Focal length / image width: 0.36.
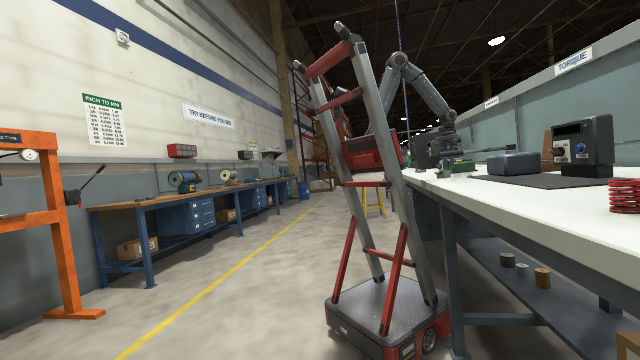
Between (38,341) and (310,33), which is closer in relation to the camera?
(38,341)

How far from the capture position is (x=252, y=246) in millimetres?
3528

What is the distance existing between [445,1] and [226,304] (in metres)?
15.617

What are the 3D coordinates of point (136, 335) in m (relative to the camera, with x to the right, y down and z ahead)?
(-1.253, 1.062, 1.695)

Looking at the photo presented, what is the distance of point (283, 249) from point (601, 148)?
2989mm

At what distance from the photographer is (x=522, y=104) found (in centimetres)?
160.6

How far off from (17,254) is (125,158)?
1.287 metres

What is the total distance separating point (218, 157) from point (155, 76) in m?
1.723

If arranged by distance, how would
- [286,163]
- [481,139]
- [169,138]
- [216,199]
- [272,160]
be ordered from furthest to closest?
[286,163] → [272,160] → [216,199] → [169,138] → [481,139]

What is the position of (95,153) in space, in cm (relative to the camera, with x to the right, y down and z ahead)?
(-246.0, -29.0, 272.0)

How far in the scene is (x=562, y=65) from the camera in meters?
1.227

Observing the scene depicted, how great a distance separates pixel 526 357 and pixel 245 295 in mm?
1852

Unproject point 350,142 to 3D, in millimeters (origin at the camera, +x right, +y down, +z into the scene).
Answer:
(175, -216, 1427)

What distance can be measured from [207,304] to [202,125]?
3453 millimetres

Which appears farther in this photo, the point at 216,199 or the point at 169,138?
the point at 216,199

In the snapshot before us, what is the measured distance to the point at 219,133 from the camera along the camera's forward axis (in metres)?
5.031

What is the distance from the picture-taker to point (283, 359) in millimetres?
1327

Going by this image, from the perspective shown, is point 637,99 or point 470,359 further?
point 470,359

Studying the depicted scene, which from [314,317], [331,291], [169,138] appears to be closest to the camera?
[314,317]

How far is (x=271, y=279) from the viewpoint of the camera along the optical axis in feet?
7.714

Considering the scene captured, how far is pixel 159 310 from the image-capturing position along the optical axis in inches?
78.84

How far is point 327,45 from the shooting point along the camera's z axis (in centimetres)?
1514.6

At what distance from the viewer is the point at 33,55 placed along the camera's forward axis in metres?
2.288
